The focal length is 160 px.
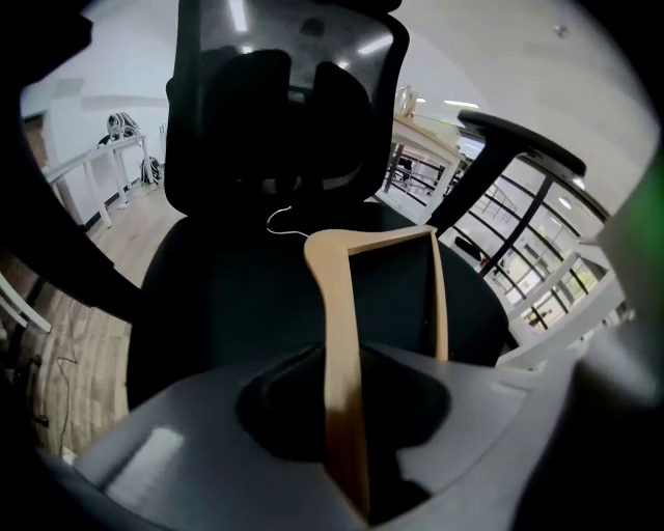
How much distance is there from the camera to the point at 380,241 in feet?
0.53

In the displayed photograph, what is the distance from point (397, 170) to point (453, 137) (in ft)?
3.11

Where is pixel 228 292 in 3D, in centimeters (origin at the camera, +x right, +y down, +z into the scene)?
(-11.3, 3.0, 14.2)

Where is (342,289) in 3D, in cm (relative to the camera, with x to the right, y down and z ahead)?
(0.4, 2.0, 12.0)

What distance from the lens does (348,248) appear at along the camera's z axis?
145 mm

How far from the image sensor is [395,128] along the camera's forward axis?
1.736 feet

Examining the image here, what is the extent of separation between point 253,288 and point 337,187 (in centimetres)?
28.1

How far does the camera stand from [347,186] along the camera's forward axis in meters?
0.34

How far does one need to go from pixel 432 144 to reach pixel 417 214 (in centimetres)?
88.5

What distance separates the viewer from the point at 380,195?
1.71 meters

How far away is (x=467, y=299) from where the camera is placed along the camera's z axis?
19.7 cm

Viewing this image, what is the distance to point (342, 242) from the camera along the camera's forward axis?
0.15 m

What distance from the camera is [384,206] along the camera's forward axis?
0.39 metres

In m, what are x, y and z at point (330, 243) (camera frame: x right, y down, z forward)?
(-0.007, -0.020, 0.148)

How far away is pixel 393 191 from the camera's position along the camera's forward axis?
175.5cm
